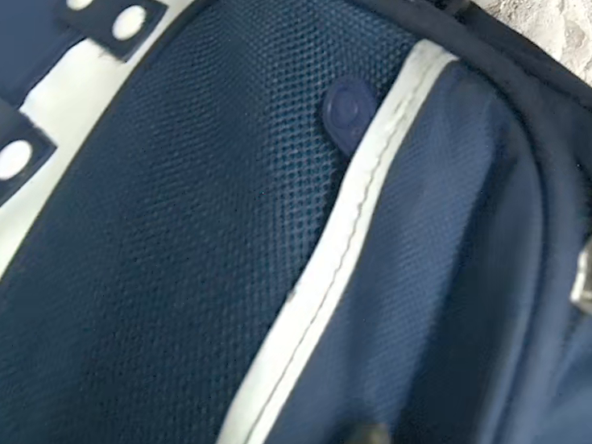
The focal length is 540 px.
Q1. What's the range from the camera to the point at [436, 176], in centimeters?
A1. about 10.5cm

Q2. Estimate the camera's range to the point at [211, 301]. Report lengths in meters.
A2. about 0.121m

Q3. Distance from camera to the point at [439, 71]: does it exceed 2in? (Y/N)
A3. Y

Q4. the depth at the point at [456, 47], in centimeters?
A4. about 11.5cm

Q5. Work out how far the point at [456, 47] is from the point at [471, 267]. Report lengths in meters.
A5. about 0.048m

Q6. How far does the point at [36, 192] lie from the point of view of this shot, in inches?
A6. about 7.8in

